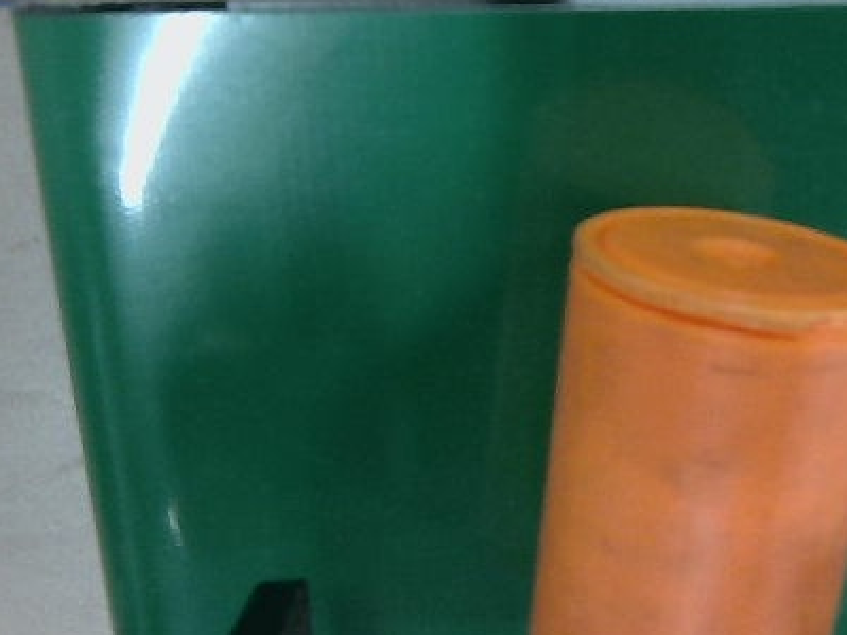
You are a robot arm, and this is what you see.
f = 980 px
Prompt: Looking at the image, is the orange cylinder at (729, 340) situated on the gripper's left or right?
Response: right

